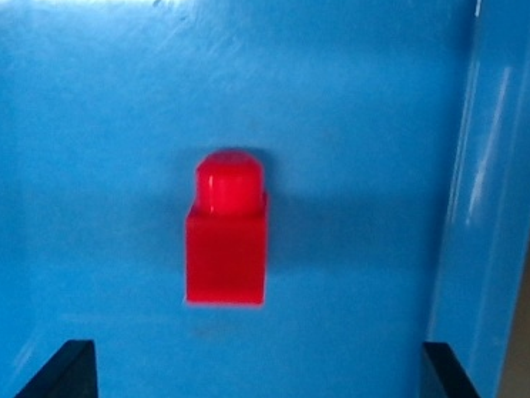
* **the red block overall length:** 61 mm
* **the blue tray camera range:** 205 mm
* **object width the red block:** 31 mm
